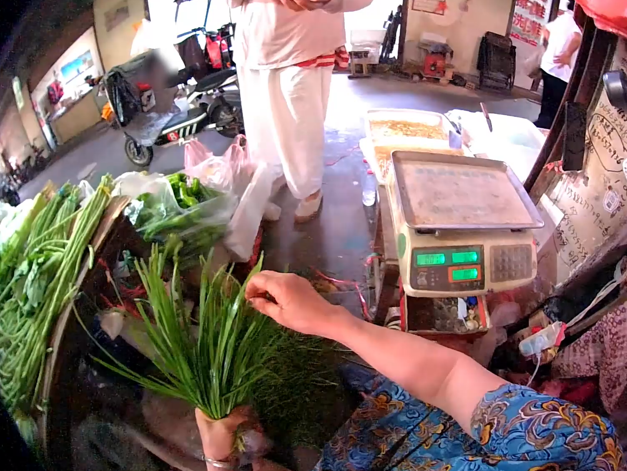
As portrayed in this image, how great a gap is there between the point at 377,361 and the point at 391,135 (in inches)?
32.29

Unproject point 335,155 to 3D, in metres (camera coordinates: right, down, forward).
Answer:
(0.129, -0.509, 1.580)

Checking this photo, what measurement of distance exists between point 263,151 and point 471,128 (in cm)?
92.1

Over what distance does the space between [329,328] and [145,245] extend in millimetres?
564

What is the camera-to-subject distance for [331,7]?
0.385 m

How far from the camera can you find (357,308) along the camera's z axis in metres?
0.912

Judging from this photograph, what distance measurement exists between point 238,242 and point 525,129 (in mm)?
1149

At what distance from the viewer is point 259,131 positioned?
39.10 inches

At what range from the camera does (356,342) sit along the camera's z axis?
319mm

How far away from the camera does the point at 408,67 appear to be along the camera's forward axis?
2.304 meters

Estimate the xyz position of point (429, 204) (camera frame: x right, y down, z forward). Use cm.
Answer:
(21.7, -5.9, 44.5)

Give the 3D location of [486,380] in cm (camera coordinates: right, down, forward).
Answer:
(21.7, 19.4, 23.8)

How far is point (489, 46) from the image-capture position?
189.8 centimetres

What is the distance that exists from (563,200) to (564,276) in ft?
0.645

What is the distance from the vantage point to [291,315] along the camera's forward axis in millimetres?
331

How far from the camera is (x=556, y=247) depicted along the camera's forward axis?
437mm

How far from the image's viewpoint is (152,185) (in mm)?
661
